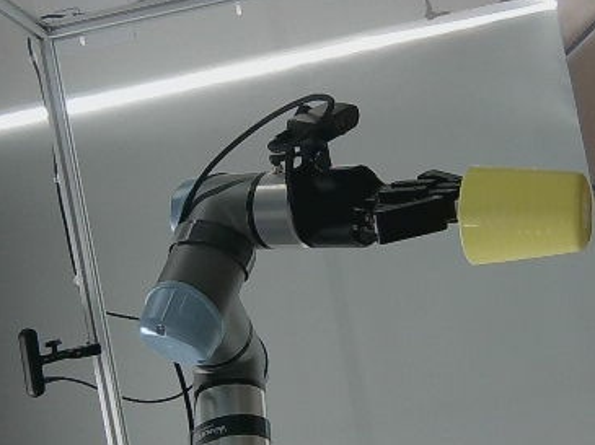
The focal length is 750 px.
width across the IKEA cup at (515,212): 10 cm.
